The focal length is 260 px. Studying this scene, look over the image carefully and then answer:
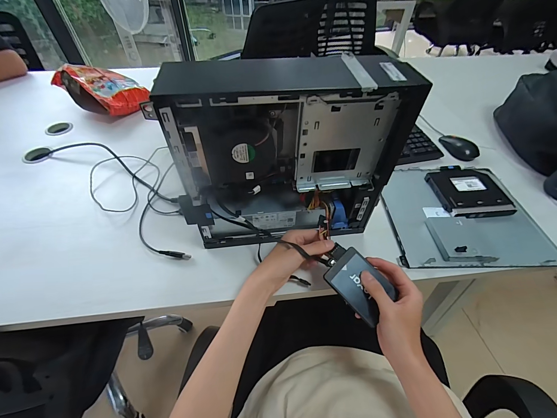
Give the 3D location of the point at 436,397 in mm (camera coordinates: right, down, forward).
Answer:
(201, 240, 327)

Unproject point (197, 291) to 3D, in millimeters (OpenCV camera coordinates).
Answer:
(-137, 139, 433)

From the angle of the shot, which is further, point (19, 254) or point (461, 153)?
point (461, 153)

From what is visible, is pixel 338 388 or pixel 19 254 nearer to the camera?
pixel 338 388

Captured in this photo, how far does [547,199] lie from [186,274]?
31.25 inches

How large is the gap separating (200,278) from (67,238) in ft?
0.94

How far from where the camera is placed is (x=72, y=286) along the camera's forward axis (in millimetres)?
446

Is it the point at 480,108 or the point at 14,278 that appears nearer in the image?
the point at 14,278

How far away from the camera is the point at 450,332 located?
3.523 feet

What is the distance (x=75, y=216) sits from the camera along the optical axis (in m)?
0.54

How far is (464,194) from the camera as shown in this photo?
568mm

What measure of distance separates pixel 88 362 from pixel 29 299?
23.1cm

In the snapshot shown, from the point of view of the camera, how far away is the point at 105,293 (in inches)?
17.45

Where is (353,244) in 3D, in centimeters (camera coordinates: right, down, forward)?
(14.9, 7.0, 51.3)

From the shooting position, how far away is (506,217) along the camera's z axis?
1.738ft

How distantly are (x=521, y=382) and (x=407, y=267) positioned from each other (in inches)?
10.13

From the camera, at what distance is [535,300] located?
1.12 m

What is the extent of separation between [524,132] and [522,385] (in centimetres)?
60.1

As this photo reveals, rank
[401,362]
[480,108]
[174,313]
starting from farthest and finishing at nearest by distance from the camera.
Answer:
[174,313] > [480,108] > [401,362]

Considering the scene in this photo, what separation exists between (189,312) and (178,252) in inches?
29.66

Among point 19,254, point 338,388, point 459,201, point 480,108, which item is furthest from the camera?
point 480,108

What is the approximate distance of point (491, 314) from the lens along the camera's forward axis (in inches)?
43.54

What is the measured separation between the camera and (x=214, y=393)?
13.17 inches
